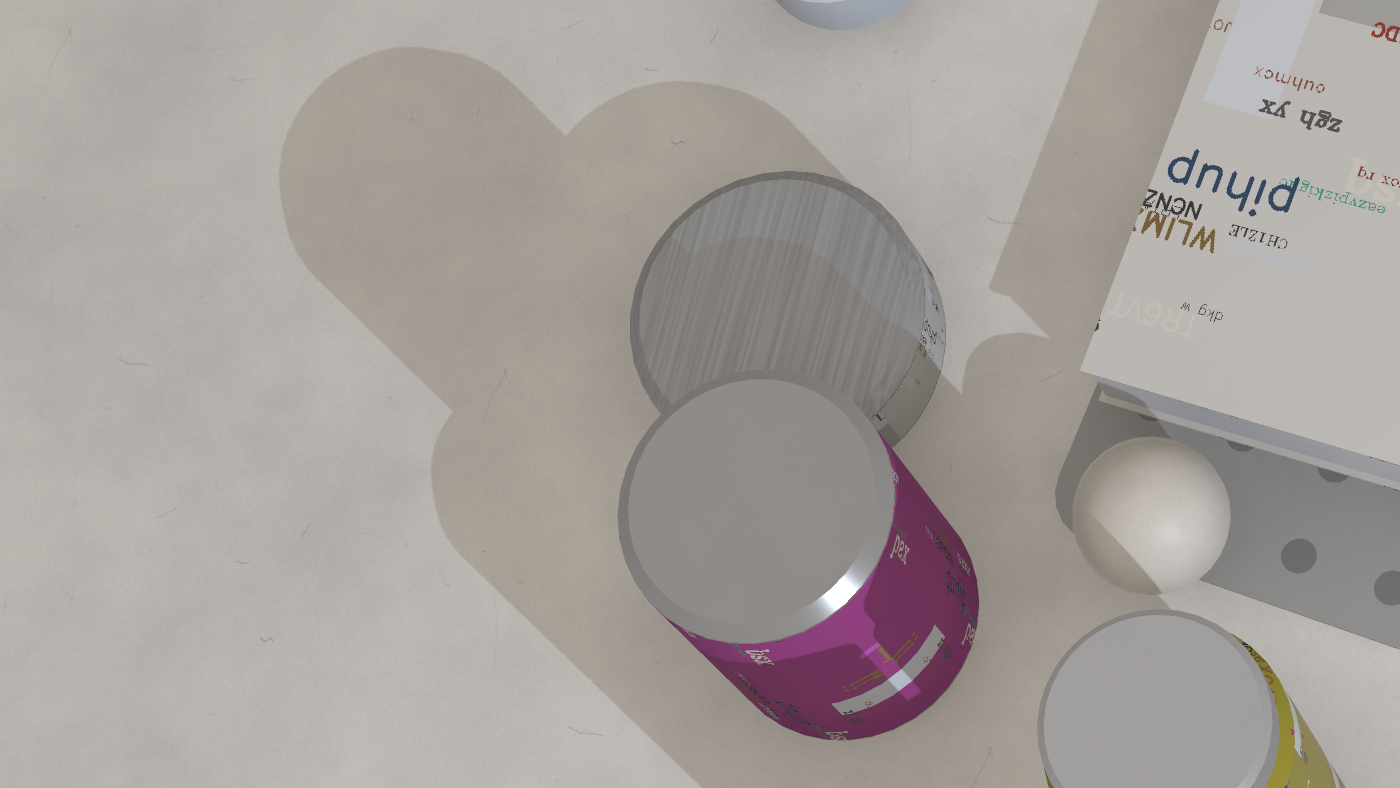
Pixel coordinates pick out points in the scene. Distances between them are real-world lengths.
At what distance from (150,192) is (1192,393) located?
1.095 ft

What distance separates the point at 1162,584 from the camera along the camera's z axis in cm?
130.8

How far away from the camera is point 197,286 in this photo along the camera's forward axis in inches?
56.85

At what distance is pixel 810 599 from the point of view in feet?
4.079

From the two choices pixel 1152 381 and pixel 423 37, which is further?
pixel 423 37

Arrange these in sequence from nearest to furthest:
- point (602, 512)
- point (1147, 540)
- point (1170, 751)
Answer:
1. point (1170, 751)
2. point (1147, 540)
3. point (602, 512)

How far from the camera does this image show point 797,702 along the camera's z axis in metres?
1.304

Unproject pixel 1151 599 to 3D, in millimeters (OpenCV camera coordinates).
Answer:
(124, 56, 1335)

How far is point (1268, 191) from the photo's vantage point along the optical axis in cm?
133.2

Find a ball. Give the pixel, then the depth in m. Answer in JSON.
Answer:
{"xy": [1151, 515], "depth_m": 1.297}

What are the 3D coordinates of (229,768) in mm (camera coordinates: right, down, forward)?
(-134, 107, 1393)

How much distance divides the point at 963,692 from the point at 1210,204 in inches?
5.91

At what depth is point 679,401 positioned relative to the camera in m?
1.273

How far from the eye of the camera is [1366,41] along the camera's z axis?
1.338 m

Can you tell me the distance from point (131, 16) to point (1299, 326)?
38.4cm

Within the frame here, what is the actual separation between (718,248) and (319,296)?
13.6 cm

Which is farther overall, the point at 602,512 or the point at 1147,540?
the point at 602,512

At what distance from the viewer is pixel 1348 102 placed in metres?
1.334
